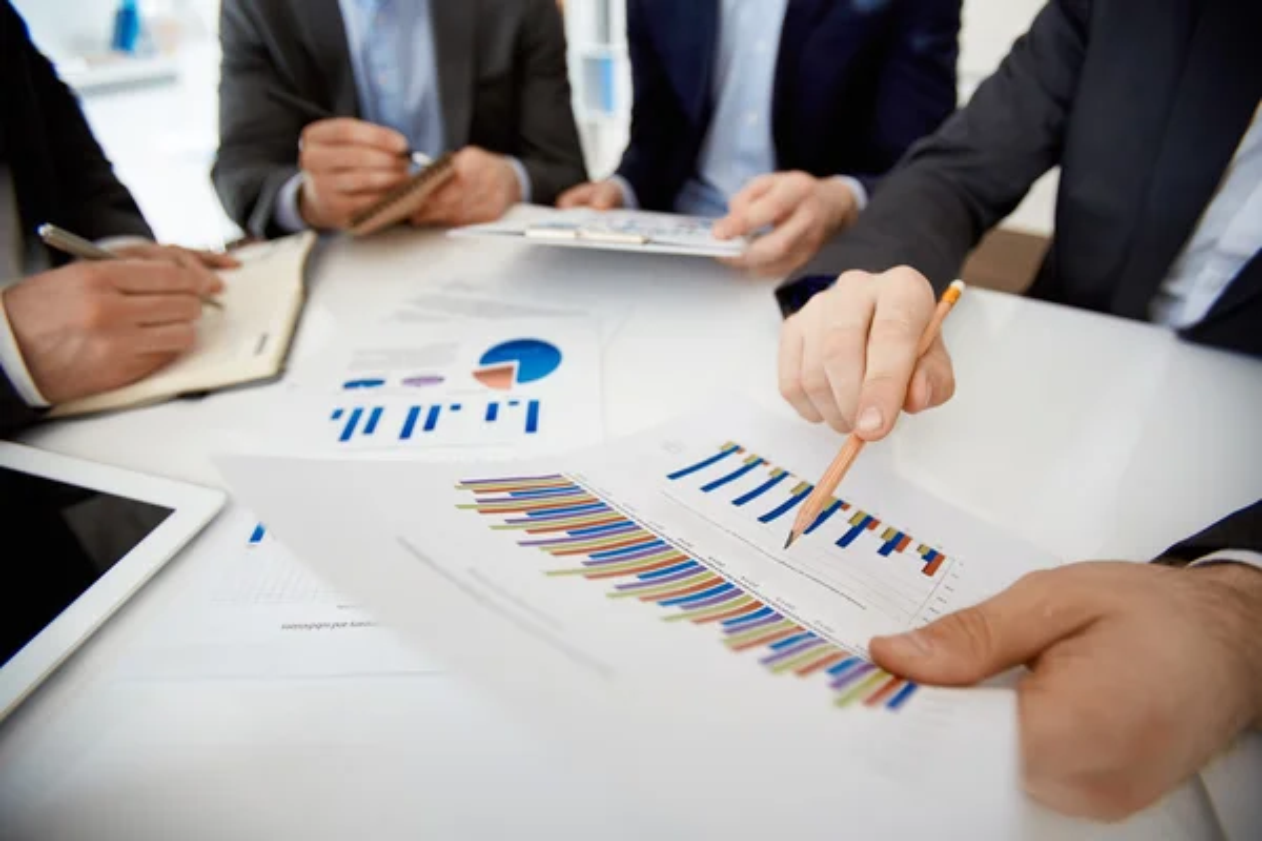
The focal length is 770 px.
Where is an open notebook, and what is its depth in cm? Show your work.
Location: (228, 331)
Edge pixels: (57, 417), (314, 242)
Size in pixels = √((314 − 57)² + (417 − 242)²) = 311 px
True size ≈ 23.8 cm
Distance = focal length × true size ÷ size in pixels = 770 × 23.8 ÷ 311 = 58.9 cm
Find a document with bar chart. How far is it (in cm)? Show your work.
Location: (455, 387)
Edge pixels: (282, 408), (598, 375)
Size in pixels = √((598 − 282)² + (408 − 375)²) = 318 px
True size ≈ 21.6 cm
Distance = focal length × true size ÷ size in pixels = 770 × 21.6 ÷ 318 = 52.3 cm
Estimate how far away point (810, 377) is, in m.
0.45
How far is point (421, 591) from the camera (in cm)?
30.8
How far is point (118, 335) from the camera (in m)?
0.52
